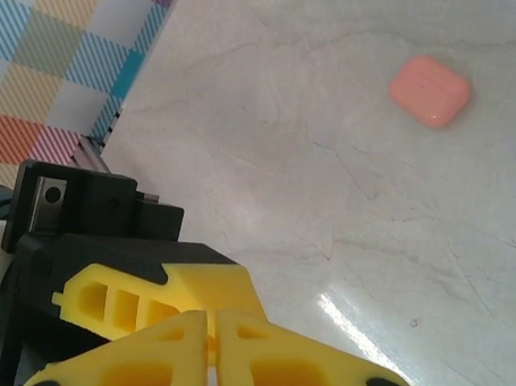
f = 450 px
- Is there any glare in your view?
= Yes, there is a bright streak of reflected light on the surface near the bottom, right of centre.
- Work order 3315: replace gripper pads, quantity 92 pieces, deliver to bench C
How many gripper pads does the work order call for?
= 92 pieces
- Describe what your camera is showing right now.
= I'm looking down at a pale, marble-patterned surface with a small, rounded pink object on it. My yellow and black gripper fills the lower left and bottom of the view. A colourful checked and striped material shows in the upper left corner.
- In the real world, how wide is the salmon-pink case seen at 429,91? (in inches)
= 2.3
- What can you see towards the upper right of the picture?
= A small, rounded pink case-like object
